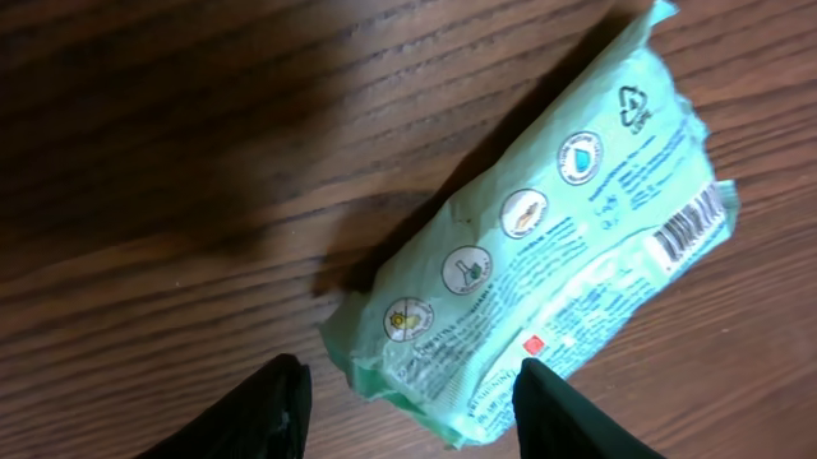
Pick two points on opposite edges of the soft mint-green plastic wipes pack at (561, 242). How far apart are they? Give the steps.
True span ≈ 11.4 cm
Opposite edges: (393, 404), (695, 115)
Apparent span = √((695 - 393)² + (404 - 115)²) = 418 px
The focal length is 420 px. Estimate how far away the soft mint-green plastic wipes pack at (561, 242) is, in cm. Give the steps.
Distance from the camera = focal length · true span / apparent span = 420 · 11.4 / 418 = 11.5 cm
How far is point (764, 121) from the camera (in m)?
0.140
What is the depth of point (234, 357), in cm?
12.5
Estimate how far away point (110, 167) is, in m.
0.095
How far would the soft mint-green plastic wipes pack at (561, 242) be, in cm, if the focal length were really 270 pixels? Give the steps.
Distance from the camera = focal length · true span / apparent span = 270 · 11.4 / 418 = 7.4 cm
